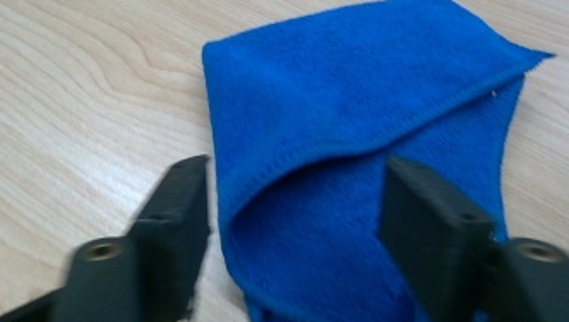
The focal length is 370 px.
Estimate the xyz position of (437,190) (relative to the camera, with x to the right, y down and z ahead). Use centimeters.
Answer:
(3.2, 0.6, 8.1)

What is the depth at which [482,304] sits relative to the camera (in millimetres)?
71

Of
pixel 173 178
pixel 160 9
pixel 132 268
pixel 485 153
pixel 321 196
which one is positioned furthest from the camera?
pixel 160 9

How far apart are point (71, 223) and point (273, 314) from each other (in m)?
0.09

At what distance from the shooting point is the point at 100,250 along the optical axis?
0.210 feet

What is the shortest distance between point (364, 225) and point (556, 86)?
163 millimetres

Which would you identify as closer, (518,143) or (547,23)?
(518,143)

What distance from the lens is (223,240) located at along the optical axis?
0.12m

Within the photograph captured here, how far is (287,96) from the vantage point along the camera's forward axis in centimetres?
17.1

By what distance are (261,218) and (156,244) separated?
0.239 feet

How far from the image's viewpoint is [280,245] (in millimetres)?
131

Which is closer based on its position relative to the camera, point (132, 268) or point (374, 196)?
point (132, 268)

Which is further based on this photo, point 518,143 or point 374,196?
point 518,143

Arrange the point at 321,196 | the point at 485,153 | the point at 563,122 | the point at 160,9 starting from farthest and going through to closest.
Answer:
the point at 160,9
the point at 563,122
the point at 485,153
the point at 321,196

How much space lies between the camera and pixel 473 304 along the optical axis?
0.238ft

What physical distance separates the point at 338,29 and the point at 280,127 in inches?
3.37

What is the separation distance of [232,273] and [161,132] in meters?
0.09

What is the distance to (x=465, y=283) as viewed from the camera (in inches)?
2.81

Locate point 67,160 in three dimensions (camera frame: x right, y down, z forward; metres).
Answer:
(-0.101, 0.000, 0.167)

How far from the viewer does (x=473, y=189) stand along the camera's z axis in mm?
165

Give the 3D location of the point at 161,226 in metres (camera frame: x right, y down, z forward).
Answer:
(-0.022, 0.012, 0.067)

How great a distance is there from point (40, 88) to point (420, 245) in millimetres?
203

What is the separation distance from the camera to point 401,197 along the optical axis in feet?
0.28
